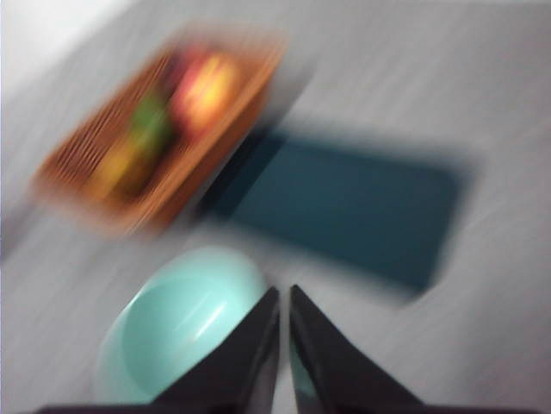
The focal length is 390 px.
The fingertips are 22.2 cm off the tabletop.
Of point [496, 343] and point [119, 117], point [496, 343] is lower.
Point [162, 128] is 5.7 cm above the tabletop.
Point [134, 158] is 4.4 cm above the tabletop.
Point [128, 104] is 5.6 cm above the tabletop.
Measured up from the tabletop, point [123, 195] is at 2.2 cm.
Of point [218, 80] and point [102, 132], point [218, 80] is higher.
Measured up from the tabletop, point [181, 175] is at 6.0 cm.
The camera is 33.4 cm above the tabletop.
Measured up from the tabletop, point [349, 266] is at 0.0 cm.
